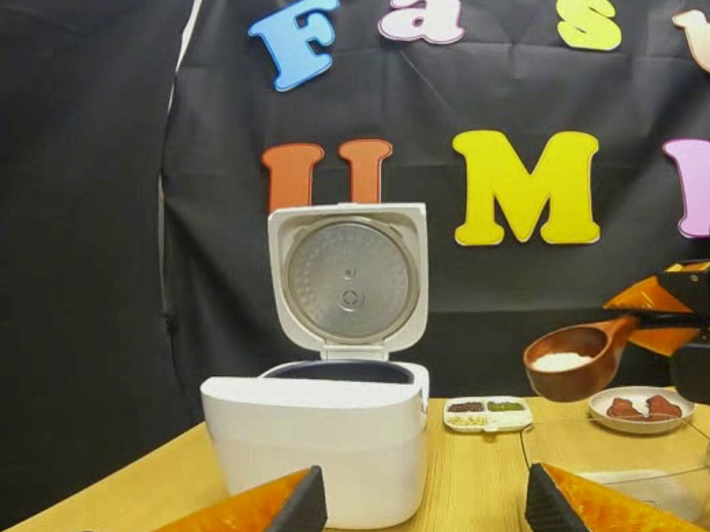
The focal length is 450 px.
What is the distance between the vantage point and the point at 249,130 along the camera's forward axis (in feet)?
3.391

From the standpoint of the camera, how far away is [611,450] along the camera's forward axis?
0.494 metres

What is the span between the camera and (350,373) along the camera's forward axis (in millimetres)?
599

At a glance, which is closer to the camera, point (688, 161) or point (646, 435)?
point (646, 435)

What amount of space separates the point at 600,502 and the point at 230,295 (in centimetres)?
99.9

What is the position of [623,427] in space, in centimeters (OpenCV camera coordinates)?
(41.0, 29.3, 54.6)

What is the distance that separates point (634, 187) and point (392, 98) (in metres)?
0.620

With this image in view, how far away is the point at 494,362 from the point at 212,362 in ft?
2.247

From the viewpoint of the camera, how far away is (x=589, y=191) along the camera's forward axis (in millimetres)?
871

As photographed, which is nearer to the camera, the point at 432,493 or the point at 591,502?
the point at 591,502

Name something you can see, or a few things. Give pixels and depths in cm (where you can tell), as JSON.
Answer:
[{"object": "white rice cooker", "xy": [317, 441], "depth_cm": 34.9}, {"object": "wooden spoon", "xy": [576, 359]}]

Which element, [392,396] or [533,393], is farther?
[533,393]

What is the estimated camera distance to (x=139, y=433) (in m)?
0.888

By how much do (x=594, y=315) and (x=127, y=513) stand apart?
97.8 centimetres

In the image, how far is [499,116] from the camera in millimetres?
912

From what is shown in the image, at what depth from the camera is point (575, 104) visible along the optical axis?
87.1 cm

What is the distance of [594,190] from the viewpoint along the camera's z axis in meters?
0.869

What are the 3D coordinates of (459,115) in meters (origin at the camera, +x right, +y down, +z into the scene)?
(0.227, -0.399, 0.933)
